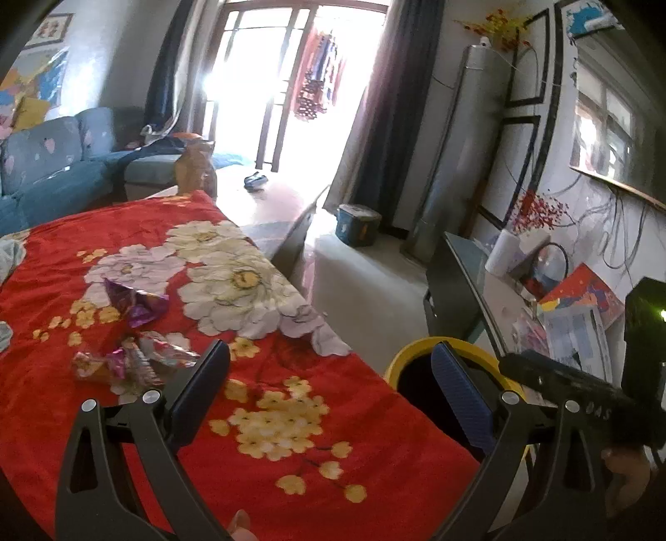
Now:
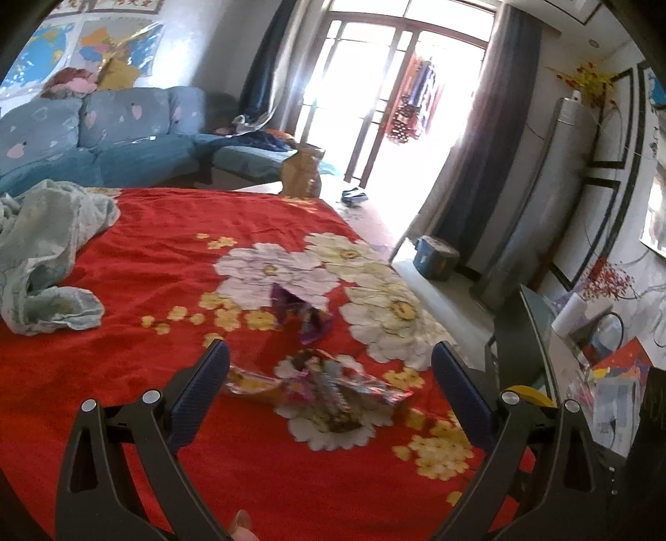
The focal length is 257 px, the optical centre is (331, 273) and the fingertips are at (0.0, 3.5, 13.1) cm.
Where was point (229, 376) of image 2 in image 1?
[79, 364]
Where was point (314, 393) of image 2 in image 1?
[124, 368]
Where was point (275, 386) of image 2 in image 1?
[100, 366]
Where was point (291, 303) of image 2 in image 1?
[119, 292]
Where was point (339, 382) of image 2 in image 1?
[153, 357]
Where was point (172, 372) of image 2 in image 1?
[48, 367]
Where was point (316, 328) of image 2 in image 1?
[149, 312]
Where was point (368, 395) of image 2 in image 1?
[174, 367]
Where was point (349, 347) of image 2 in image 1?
[180, 324]
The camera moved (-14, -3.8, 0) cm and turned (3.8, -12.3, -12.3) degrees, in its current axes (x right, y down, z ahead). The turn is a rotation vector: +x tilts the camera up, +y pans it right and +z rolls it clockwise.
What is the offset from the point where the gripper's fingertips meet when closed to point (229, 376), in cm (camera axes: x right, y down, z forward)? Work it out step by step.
In image 1: (79, 364)
Lens distortion: too large to triangulate
Estimated depth: about 19.1 cm
Right of the camera: about -8.5 cm
Down from the camera: about 8.7 cm
Offset = (right, down, depth) - fingertips = (-8.5, 8.7, 19.1) - (0.0, 3.5, 13.1) = (-8.5, 5.2, 6.0) cm
Between the fingers? no
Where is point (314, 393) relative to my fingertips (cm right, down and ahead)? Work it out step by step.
In image 1: (124, 368)
Lens distortion: too large to triangulate
Estimated depth: about 18.6 cm
Right of the camera: about -1.4 cm
Down from the camera: about 9.5 cm
Offset = (right, down, depth) - fingertips = (-1.4, 9.5, 18.6) - (0.0, 3.5, 13.1) = (-1.4, 6.0, 5.5) cm
Between the fingers? no
